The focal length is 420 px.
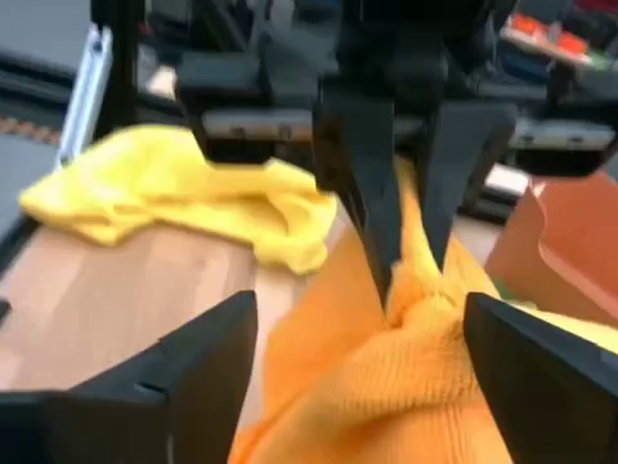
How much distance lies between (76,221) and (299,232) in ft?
0.618

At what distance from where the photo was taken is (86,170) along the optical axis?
13.72 inches

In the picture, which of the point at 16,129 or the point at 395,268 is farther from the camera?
the point at 16,129

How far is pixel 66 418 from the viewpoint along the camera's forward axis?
0.040m

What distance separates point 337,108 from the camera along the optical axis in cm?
15.5

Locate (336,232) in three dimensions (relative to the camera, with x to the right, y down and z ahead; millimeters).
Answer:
(30, 1, 454)

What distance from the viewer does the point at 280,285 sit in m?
0.378

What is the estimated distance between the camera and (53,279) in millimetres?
319

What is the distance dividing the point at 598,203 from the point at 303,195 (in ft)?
1.174

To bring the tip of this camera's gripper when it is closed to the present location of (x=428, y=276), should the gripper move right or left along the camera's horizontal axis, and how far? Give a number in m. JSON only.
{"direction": "right", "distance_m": 0.023}

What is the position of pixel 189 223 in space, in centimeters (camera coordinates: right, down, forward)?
(-11.0, -0.8, 39.1)

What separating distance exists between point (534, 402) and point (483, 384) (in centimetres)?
1.9

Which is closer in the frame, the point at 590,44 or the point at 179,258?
the point at 179,258

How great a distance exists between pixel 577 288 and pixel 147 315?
1.226ft

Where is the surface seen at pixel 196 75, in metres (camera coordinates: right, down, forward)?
(-0.048, -0.066, 0.179)

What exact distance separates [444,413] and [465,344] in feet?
0.059

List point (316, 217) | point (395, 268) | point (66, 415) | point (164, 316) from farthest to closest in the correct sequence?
point (316, 217)
point (164, 316)
point (395, 268)
point (66, 415)

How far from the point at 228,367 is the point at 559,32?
3155mm

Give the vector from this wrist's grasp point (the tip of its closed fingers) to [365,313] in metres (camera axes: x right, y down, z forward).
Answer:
(0.007, 0.012, 0.049)

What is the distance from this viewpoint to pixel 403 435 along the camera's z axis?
10.6cm

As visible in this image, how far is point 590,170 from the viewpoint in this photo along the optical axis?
184 mm

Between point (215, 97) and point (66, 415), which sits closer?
point (66, 415)

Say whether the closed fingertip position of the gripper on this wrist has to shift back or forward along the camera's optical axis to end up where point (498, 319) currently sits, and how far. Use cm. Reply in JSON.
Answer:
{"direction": "back", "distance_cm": 2.1}

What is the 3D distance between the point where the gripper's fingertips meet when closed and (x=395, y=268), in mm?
32

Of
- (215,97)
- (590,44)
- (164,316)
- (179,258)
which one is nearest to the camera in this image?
(215,97)

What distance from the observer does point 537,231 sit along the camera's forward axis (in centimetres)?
39.3

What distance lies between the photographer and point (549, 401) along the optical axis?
71 mm
